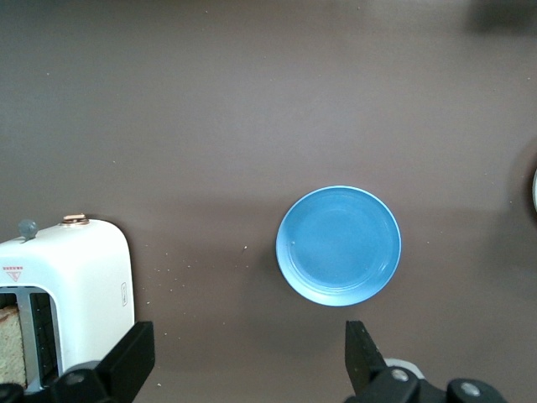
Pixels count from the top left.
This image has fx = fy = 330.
The toaster stays put; if you carried the blue plate located at 338,241 there, would you move it right or left across the image?
=> Left
Determine whether a 0.23m forward translation of the gripper moves the fingertips beyond the point level with the blue plate located at 338,241.
=> No
Quick check: if the gripper pushes 0.1m straight ahead, do the fingertips go beyond the toaster?
=> No
